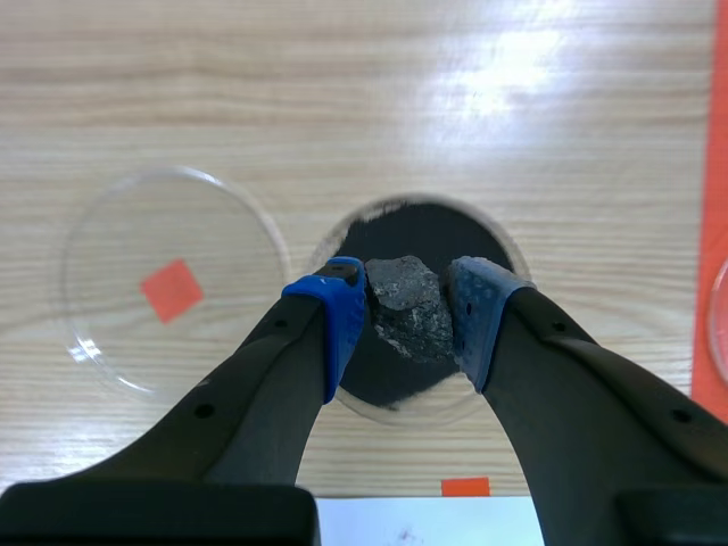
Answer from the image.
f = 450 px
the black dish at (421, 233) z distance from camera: 7.0 in.
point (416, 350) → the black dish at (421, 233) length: 2.0 in.
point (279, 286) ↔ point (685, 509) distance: 5.9 in.
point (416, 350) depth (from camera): 5.8 in.
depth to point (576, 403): 3.6 in.
